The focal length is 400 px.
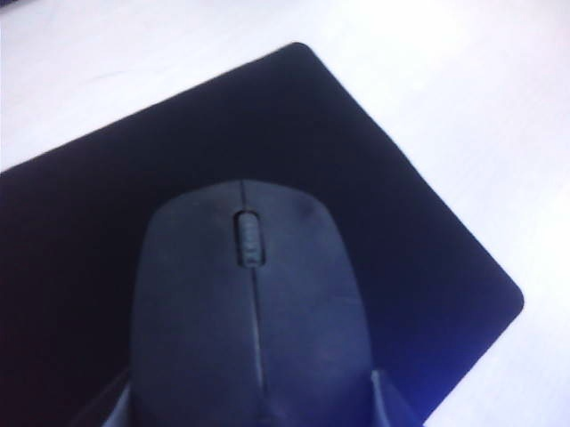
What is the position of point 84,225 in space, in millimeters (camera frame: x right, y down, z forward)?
(-81, 4, 159)

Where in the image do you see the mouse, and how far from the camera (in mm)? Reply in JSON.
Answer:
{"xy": [250, 303], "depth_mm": 95}

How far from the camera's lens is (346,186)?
0.195 m

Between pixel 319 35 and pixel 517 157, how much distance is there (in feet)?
0.435

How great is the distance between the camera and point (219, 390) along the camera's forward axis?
8.5 centimetres

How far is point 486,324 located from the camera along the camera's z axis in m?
0.186

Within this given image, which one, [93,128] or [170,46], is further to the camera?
[170,46]

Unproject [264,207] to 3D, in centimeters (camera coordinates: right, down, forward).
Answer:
(-0.8, -0.2, 11.5)

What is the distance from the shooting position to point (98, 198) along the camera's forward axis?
16.4cm

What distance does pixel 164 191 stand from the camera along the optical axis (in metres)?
0.171

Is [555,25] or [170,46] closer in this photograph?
[170,46]

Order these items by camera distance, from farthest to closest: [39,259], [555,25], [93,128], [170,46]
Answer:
[555,25] → [170,46] → [93,128] → [39,259]

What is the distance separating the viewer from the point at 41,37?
18.6 centimetres

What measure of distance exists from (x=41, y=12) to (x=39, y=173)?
8.6 cm

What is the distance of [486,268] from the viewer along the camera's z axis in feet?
0.647

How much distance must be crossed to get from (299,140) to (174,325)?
12.5cm

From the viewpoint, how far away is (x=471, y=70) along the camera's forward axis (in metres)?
0.249

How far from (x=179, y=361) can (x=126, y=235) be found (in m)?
0.086
